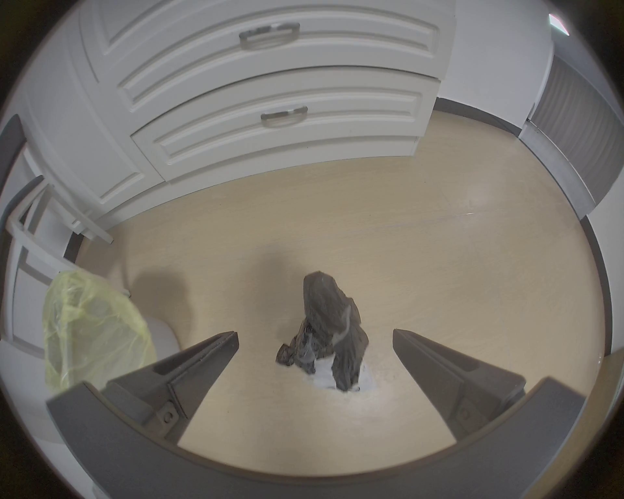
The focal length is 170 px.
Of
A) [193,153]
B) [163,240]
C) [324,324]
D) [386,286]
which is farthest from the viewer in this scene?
[163,240]

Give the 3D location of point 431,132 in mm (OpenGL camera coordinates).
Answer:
(540, 528, -564)

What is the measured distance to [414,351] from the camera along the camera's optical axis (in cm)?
6.8

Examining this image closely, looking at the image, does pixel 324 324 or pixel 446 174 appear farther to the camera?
pixel 446 174

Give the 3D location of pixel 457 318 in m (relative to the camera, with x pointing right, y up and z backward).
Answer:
(0.285, -0.134, -0.252)

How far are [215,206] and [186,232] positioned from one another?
112 mm

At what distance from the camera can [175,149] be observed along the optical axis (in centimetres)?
32.4

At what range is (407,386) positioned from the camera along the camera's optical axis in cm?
21.3

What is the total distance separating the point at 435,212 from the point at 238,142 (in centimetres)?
52.9

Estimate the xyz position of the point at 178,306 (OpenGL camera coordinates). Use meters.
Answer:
(-0.300, -0.128, -0.310)

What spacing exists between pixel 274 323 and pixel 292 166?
421mm

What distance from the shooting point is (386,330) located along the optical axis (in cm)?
26.2

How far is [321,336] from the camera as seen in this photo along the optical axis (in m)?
0.15

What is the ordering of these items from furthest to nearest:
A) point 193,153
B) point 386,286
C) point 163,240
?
point 163,240, point 193,153, point 386,286

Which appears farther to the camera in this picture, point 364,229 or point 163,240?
point 163,240

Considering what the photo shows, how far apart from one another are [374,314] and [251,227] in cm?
32.2

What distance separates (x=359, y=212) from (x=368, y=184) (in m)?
0.10

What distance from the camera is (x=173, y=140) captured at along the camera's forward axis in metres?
0.30

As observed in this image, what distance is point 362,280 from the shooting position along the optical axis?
30.8 centimetres

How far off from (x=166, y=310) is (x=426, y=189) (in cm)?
73.8

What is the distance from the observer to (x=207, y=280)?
0.33 meters

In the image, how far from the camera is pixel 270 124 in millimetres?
339

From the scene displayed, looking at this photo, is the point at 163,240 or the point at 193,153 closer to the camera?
the point at 193,153
